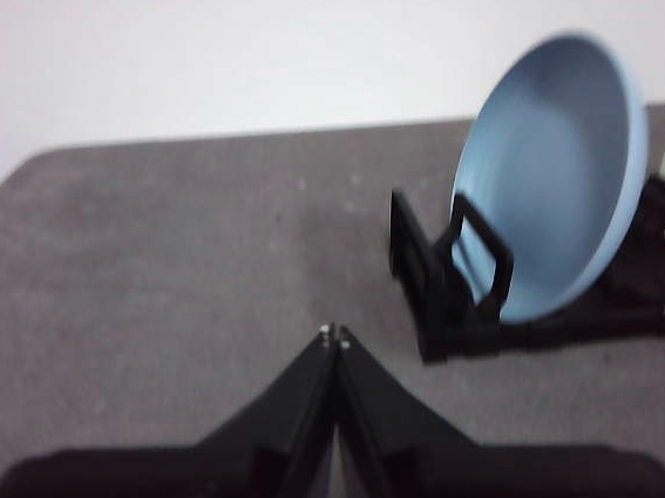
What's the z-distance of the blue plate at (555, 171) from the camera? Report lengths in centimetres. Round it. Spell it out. Thirty-seven centimetres
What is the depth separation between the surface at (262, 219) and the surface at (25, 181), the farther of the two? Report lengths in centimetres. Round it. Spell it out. Eleven centimetres
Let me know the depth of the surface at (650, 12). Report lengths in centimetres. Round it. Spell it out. Seventy-four centimetres
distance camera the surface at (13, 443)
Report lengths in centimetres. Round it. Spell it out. Thirty-two centimetres
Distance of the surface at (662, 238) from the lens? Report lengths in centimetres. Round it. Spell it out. Forty-three centimetres
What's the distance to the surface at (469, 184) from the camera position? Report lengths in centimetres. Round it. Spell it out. Forty-five centimetres
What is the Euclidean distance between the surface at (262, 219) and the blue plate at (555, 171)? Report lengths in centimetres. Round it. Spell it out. Twenty-nine centimetres
